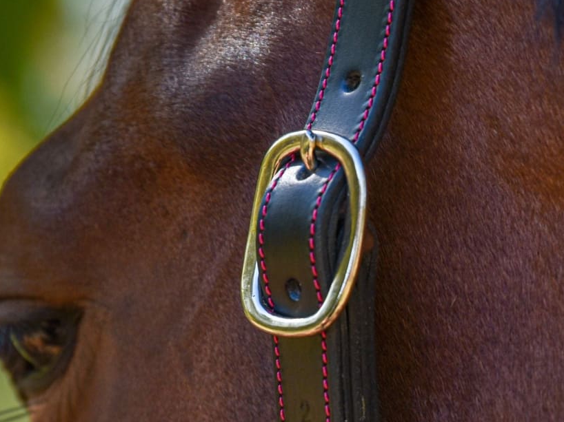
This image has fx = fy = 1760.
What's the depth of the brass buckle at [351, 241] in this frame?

about 0.497 m

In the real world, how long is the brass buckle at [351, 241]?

about 0.059 m

